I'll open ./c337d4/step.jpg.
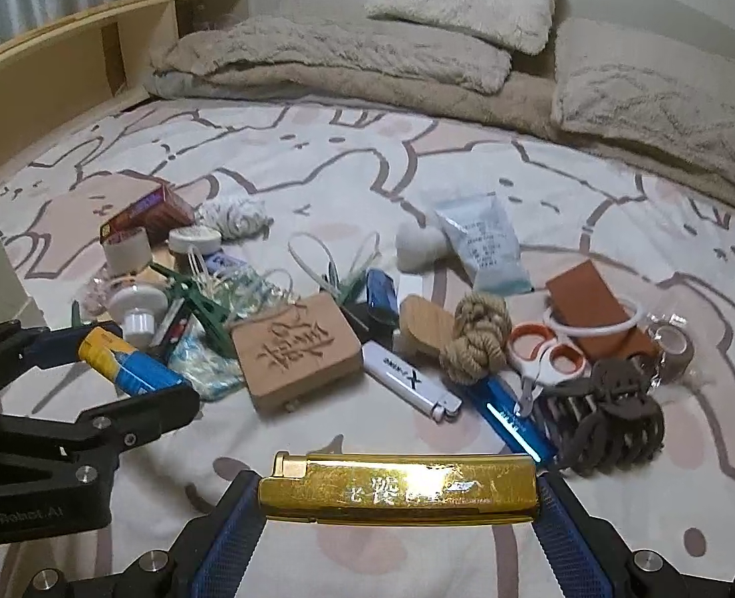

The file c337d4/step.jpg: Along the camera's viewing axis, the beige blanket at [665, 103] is 21 inches out.
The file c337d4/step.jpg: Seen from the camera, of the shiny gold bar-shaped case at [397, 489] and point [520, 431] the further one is point [520, 431].
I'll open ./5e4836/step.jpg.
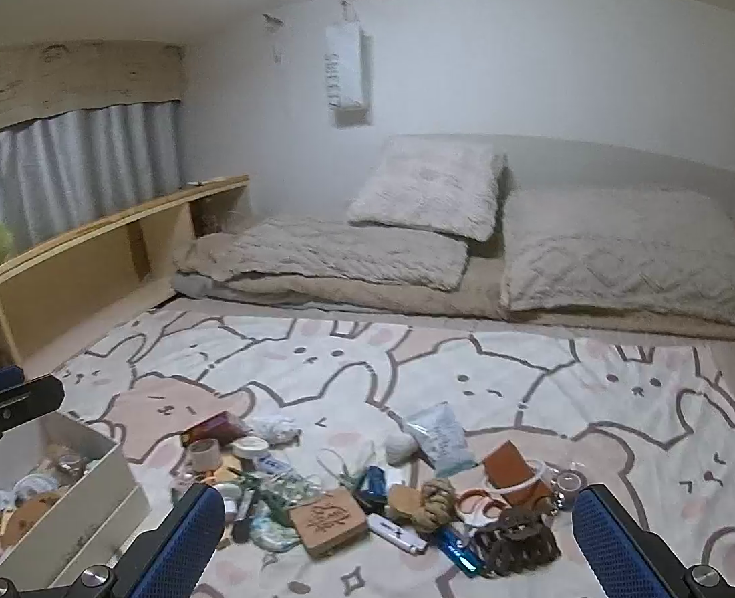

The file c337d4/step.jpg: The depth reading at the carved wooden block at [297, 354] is 10 inches.
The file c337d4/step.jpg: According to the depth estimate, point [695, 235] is 17 inches from the camera.
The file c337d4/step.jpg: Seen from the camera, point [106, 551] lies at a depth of 7 inches.
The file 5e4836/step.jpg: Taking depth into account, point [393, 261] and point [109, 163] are 42 inches apart.
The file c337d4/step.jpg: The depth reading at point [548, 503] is 3 inches.
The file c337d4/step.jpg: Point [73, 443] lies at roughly 4 inches from the camera.
